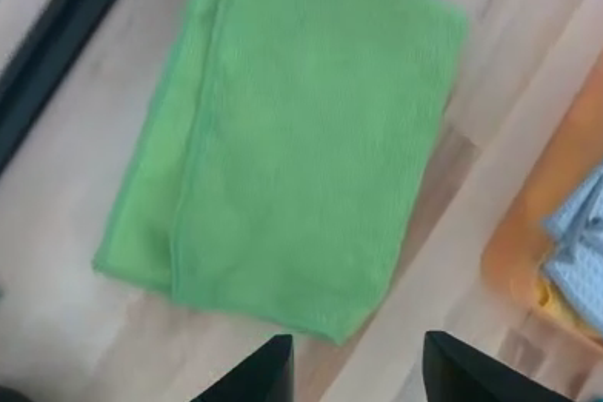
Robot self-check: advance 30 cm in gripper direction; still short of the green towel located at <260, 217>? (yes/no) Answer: no
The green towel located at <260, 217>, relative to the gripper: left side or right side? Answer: left
